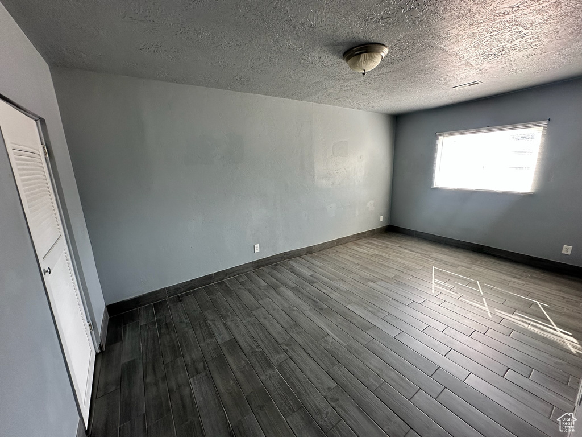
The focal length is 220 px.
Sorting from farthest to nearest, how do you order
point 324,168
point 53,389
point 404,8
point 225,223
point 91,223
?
point 324,168, point 225,223, point 91,223, point 404,8, point 53,389

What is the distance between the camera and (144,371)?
172cm

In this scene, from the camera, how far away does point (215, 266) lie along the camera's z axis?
2969 millimetres

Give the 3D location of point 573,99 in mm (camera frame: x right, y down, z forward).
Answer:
(3389, -1420, 2695)

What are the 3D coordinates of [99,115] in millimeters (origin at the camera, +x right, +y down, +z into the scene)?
(-1772, -956, 2084)

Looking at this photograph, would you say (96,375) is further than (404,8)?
Yes

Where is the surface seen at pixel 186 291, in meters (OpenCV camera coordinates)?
(-1.29, 0.90, 2.77)

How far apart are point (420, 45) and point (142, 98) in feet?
8.35

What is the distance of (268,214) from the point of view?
3309 mm

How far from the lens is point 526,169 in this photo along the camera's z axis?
10.3ft

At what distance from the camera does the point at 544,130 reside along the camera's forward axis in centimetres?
295

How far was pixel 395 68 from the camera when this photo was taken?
2182mm

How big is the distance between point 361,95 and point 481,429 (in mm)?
3420

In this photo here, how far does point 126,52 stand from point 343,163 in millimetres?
3196

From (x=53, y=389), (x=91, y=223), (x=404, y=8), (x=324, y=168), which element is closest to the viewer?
(x=53, y=389)

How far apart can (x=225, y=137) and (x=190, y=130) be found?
0.40m

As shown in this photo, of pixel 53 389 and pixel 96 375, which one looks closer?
pixel 53 389

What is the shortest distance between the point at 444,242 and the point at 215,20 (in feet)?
15.2

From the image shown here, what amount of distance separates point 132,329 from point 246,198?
1.86 m

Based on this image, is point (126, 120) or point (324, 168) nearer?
point (126, 120)

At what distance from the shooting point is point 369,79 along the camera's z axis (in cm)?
247

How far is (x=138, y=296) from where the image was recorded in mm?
2482

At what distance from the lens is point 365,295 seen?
2.63 meters
